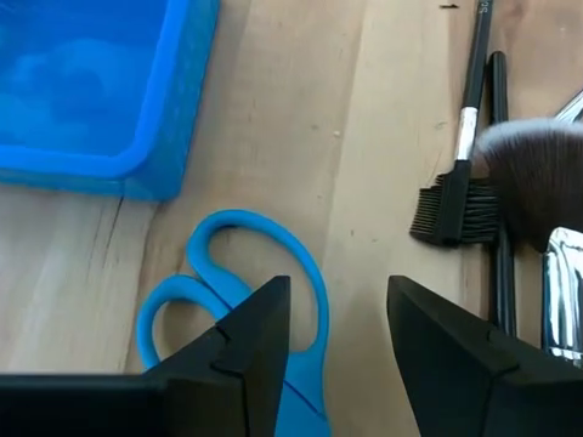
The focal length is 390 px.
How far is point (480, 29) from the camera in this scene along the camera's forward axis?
0.143 meters

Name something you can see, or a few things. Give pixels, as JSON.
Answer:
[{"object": "blue-handled scissors", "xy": [230, 304]}]

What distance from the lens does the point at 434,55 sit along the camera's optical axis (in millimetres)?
143

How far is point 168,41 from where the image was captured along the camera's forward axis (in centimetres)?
8.9

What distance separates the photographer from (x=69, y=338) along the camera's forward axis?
0.121m

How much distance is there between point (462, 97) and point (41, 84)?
149 mm

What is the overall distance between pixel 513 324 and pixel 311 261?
0.208 feet

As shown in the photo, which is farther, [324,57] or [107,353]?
[324,57]

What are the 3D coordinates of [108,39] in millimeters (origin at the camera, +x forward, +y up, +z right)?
(145, 65, -66)

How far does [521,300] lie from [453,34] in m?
0.099

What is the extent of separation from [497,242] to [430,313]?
0.057 meters

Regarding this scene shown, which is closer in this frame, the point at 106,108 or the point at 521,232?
the point at 521,232

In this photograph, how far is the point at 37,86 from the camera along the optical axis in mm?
141

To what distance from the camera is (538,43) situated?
0.144 meters

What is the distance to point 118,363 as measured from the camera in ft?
0.389

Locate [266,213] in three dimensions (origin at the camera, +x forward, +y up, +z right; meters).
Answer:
(0.129, 0.002, -0.008)

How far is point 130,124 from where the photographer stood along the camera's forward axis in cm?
13.7
